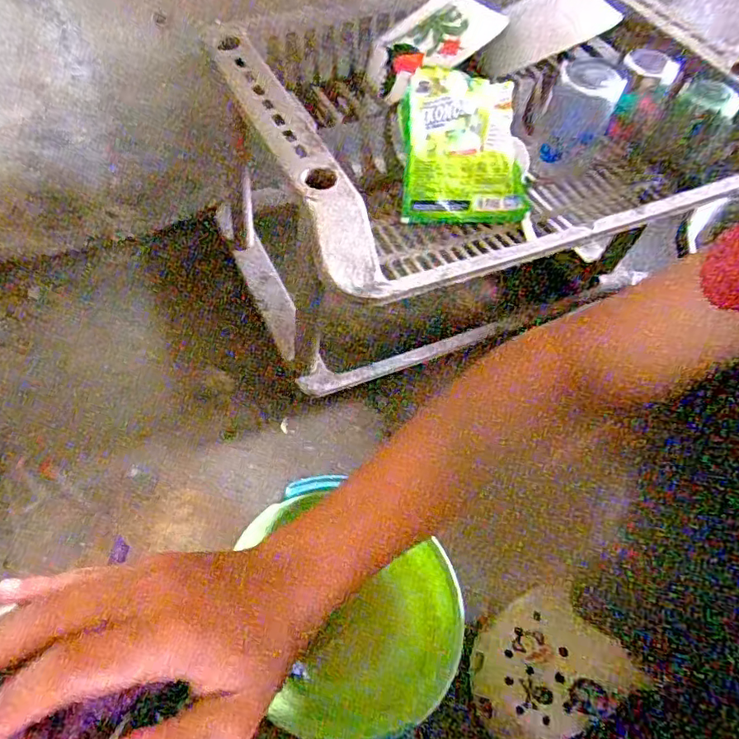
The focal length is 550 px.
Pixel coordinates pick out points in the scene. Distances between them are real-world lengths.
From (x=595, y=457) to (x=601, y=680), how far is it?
239 mm

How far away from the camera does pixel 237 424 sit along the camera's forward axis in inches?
25.51

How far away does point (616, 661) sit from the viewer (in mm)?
533

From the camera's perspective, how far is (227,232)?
72.8cm

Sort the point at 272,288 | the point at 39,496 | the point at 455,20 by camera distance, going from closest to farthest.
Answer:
the point at 455,20 < the point at 39,496 < the point at 272,288

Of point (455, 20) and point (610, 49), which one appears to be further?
point (610, 49)

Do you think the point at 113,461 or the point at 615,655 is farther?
the point at 113,461

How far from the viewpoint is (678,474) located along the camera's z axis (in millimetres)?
640

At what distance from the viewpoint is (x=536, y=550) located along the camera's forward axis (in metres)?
0.622

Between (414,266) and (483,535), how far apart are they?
12.34 inches

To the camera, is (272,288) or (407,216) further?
(272,288)

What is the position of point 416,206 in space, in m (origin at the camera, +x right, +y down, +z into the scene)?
(0.040, -0.154, 0.538)

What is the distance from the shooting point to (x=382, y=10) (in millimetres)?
639

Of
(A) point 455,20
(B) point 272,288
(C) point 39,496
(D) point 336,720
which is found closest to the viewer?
(D) point 336,720

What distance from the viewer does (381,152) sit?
0.544m

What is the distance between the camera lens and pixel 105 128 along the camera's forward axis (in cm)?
62.2

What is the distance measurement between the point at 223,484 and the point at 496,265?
1.228 ft

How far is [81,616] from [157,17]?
23.22 inches

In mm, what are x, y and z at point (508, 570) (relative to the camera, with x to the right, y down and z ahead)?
(139, 212, 606)

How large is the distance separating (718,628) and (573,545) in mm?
132

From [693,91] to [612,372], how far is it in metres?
0.297

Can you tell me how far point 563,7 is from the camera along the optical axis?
58.1cm

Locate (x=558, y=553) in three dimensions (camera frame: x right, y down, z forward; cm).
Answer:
(19.3, 19.6, 62.0)
